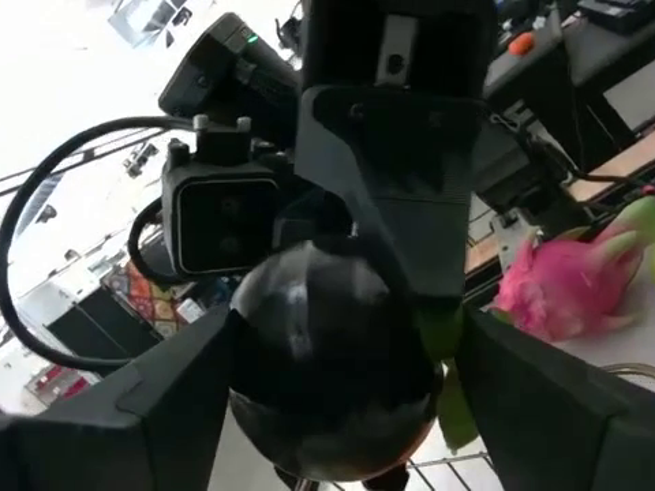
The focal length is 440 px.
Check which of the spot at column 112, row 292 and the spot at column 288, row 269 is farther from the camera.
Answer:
Of the pair the spot at column 112, row 292 and the spot at column 288, row 269, the one farther out is the spot at column 112, row 292.
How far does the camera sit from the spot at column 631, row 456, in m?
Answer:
Looking through the camera, the spot at column 631, row 456 is about 0.057 meters away.
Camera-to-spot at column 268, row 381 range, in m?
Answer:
The spot at column 268, row 381 lies at roughly 0.095 meters from the camera.
